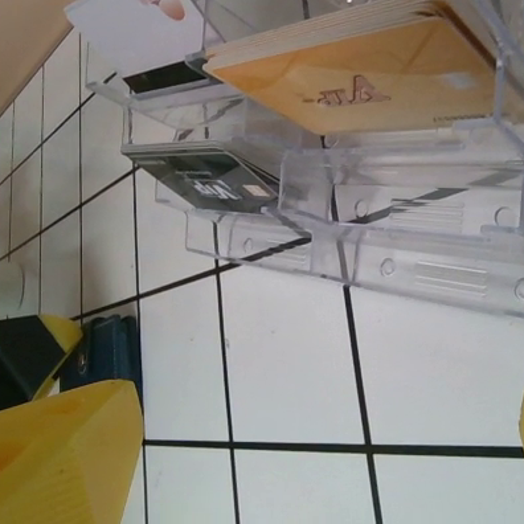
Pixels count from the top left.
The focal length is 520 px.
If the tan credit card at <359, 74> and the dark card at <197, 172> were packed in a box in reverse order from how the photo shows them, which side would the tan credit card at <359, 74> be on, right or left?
left
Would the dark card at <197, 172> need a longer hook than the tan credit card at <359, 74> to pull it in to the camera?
yes
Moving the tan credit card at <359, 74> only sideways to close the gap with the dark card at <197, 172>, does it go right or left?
left
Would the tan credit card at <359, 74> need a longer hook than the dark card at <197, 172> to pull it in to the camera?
no
